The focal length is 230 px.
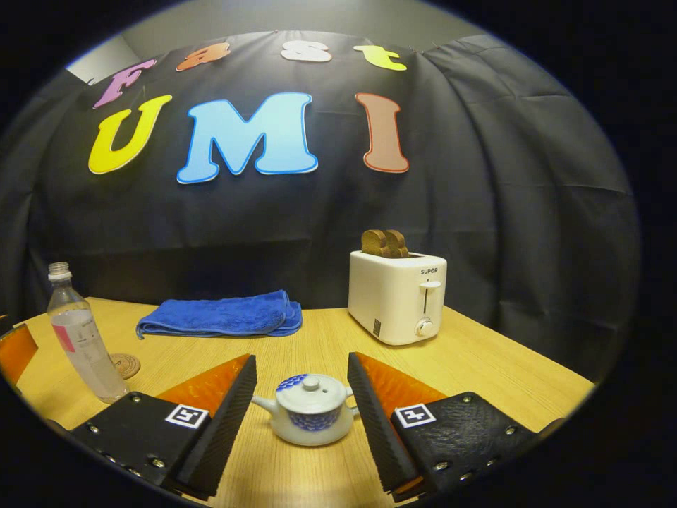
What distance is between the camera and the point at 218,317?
392 millimetres

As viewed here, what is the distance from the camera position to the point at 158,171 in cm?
41.2

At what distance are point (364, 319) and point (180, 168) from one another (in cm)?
59.8

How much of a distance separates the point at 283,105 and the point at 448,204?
567mm

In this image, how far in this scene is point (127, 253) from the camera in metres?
0.417

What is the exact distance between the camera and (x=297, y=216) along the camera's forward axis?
523 millimetres

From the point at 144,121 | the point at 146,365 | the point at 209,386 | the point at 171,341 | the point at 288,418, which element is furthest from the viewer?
the point at 144,121

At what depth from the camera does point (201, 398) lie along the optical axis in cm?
7.0

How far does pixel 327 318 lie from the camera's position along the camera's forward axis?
499mm

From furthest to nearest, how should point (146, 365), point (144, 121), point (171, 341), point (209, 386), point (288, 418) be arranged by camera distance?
1. point (144, 121)
2. point (171, 341)
3. point (146, 365)
4. point (288, 418)
5. point (209, 386)

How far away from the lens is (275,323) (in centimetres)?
40.0

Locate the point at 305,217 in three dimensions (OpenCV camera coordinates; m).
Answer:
(-0.078, -0.099, 0.527)

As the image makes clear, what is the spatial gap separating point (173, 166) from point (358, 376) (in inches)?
24.80

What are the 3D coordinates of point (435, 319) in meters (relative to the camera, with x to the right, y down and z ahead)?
(0.173, 0.126, 0.353)

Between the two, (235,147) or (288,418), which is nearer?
(288,418)

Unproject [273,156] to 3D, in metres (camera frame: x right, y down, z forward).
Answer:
(-0.151, -0.275, 0.491)

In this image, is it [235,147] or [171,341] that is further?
[235,147]

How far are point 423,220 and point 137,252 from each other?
80.7 cm

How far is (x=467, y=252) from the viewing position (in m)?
0.579

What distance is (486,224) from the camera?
54.2cm

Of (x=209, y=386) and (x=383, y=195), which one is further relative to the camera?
(x=383, y=195)

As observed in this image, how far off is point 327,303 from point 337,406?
0.429 meters

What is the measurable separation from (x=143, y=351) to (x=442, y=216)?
805 mm
